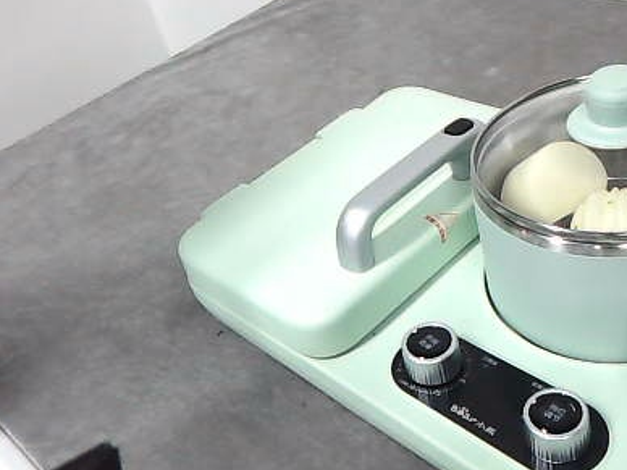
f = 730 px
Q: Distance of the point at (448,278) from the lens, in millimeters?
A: 474
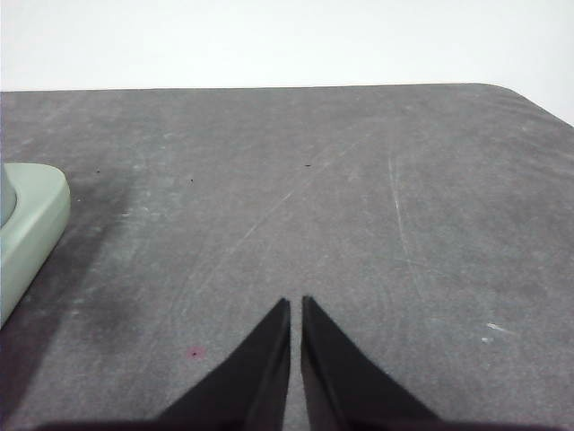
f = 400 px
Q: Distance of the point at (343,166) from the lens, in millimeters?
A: 450
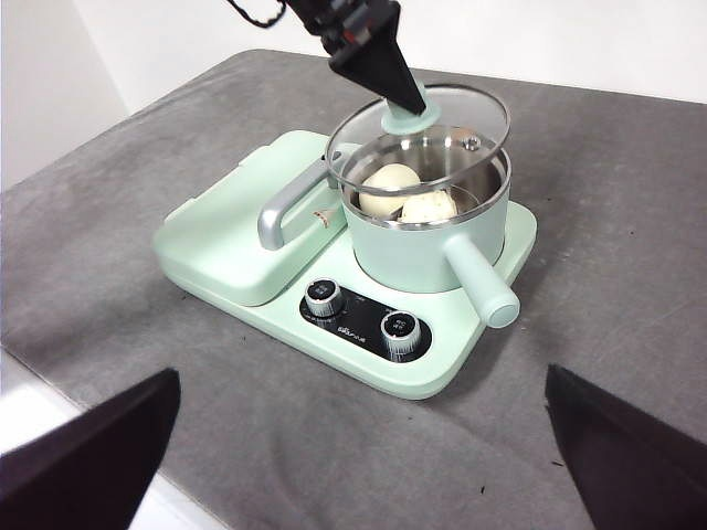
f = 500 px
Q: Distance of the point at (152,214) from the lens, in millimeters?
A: 719
